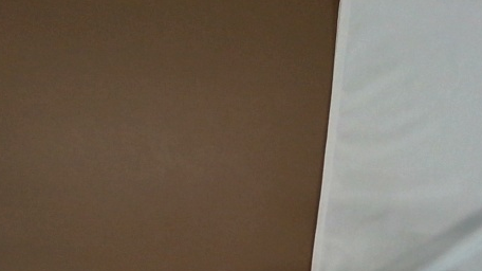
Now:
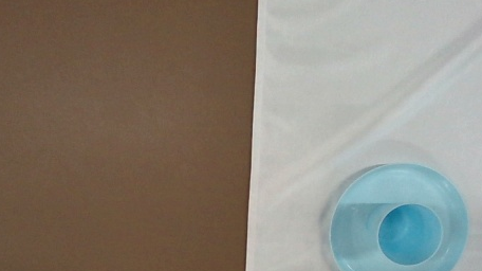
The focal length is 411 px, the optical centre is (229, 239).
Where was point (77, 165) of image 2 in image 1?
out of view
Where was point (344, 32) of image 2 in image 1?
[414, 161]
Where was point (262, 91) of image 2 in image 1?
[326, 213]
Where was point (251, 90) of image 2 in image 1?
[314, 211]
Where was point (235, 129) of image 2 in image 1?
[295, 249]
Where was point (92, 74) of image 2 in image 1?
[153, 185]
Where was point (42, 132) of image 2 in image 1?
[98, 237]
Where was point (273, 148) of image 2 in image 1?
[333, 270]
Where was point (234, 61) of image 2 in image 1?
[299, 182]
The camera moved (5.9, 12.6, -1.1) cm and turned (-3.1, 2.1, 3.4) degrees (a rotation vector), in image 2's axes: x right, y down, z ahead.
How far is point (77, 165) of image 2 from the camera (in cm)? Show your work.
Match in image 1: out of view, so can't triangulate
Estimated depth ≈ 57.2 cm
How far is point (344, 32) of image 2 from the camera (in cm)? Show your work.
Match in image 1: (414, 161)
Lens distortion: small
With the camera's turn undone = (414, 161) rotated by (3.1, -2.1, -3.4) degrees = (393, 129)
Disparity in y = 129 - 32 = 97 px
Pixels from centre = 129 - 239 = -110 px
Depth = (focal length × move down - pixels from centre × move ahead) / disparity = (411 × 12.6 - (-110) × (-1.1)) / 97 = (5178.6 - 121) / 97 = 5057.6 / 97 = 52.1 cm
